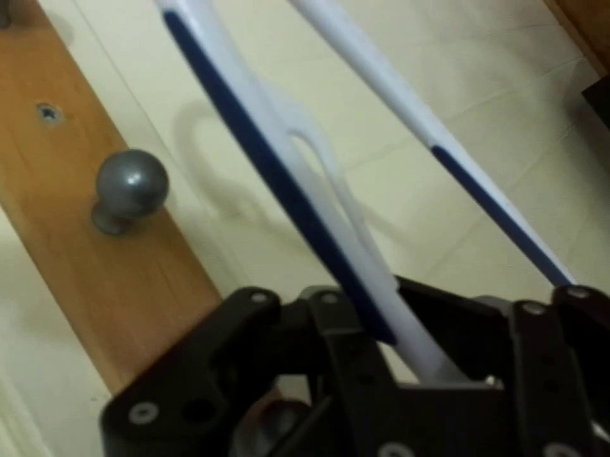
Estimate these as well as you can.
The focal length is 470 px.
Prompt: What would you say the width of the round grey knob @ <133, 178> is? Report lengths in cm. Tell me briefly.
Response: It's about 1.9 centimeters across.

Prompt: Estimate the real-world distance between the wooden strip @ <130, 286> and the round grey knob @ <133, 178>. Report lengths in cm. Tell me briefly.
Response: About 3.6 centimeters apart.

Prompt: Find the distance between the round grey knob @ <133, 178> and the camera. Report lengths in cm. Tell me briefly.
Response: Approximately 12.7 centimeters.

